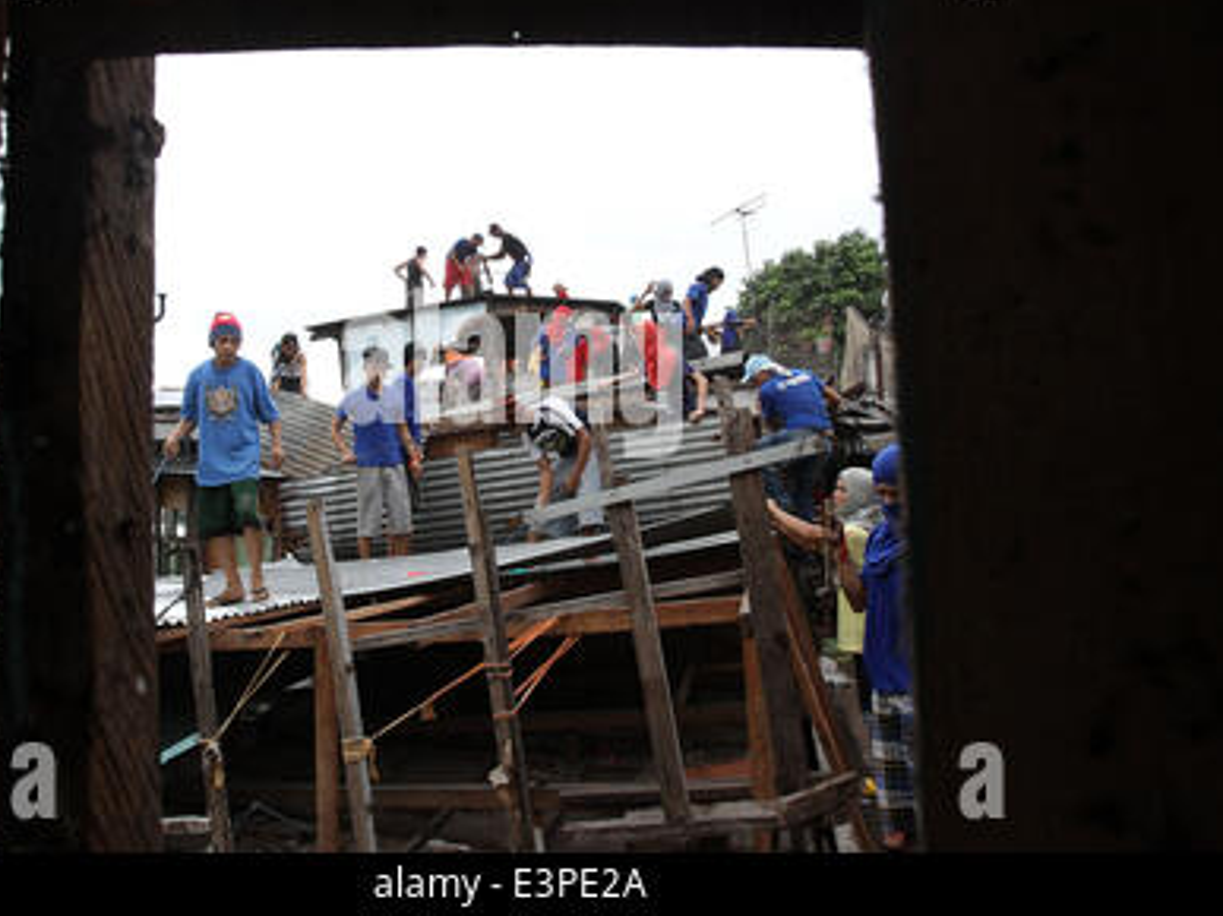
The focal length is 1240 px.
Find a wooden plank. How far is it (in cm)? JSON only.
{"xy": [77, 456], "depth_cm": 230.3}
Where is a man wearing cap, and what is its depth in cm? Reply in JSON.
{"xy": [889, 652], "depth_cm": 488.1}
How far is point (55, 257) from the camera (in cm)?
233.0
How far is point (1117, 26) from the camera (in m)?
2.078
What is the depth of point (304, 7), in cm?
236.1
